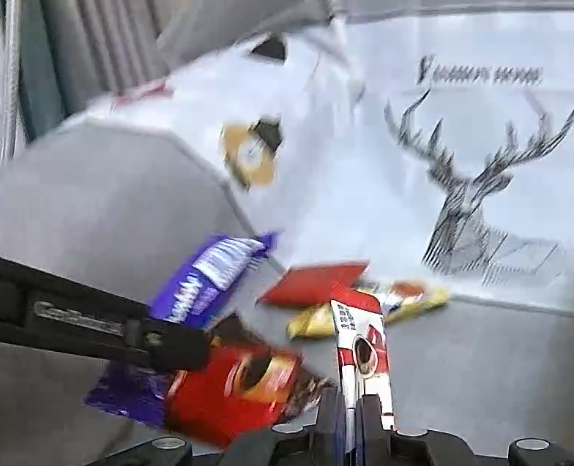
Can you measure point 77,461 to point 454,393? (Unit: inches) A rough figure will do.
Straight line: 10 inches.
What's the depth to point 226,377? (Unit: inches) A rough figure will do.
Maybe 14 inches.
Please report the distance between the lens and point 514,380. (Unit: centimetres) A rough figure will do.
Somewhere near 32 centimetres.
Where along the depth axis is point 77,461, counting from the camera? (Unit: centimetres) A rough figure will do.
About 32 centimetres from the camera.
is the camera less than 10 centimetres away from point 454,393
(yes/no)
No.
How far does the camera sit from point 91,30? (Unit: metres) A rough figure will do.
Point 91,30 sits about 0.85 metres away.
